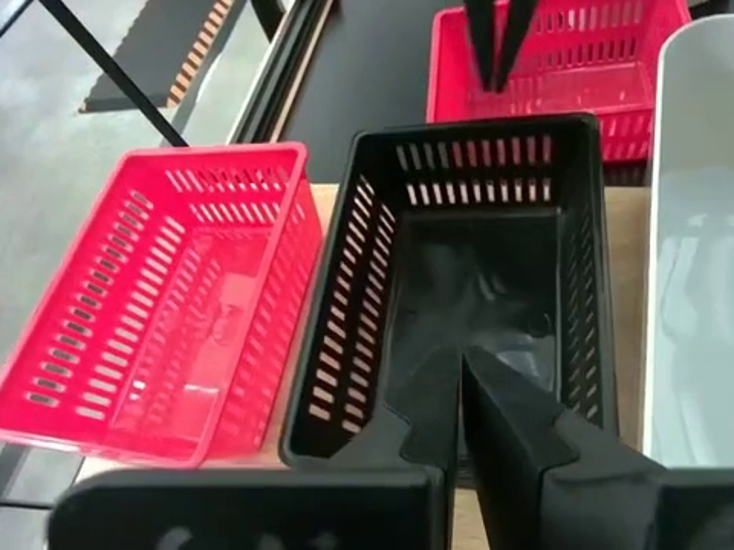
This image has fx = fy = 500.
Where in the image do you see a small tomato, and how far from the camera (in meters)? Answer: Small tomato not visible.
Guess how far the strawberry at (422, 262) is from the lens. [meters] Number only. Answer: Strawberry not found.
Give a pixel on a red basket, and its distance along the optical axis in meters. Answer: (158, 298), 0.287 m
